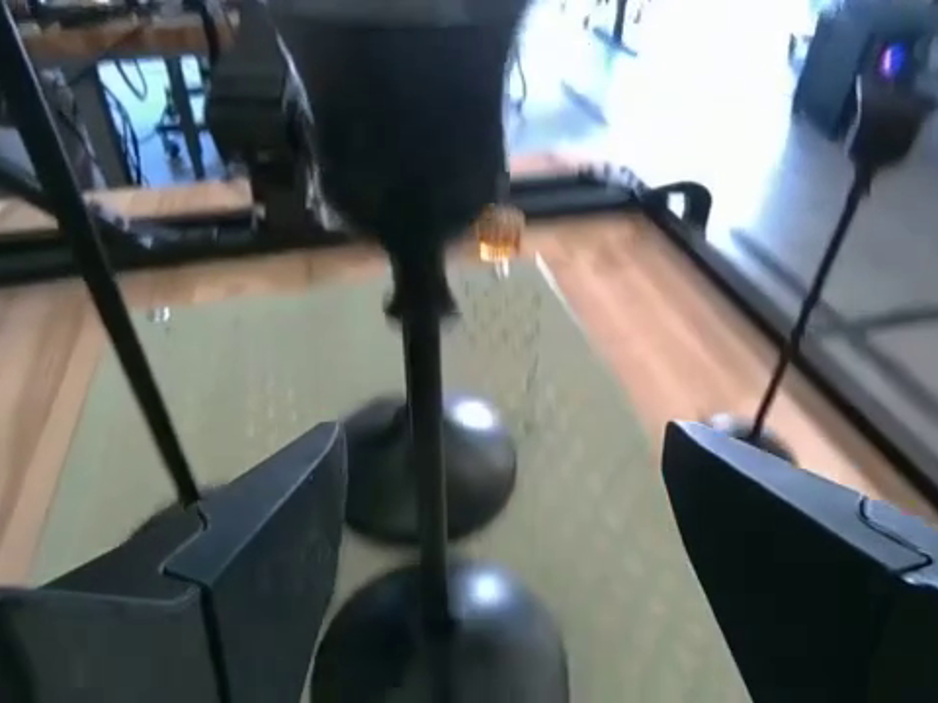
end-effector offset to the black stem at pixel (860, 186) (millimeters; use signs: + is left and up and forward):
-167, 24, 193
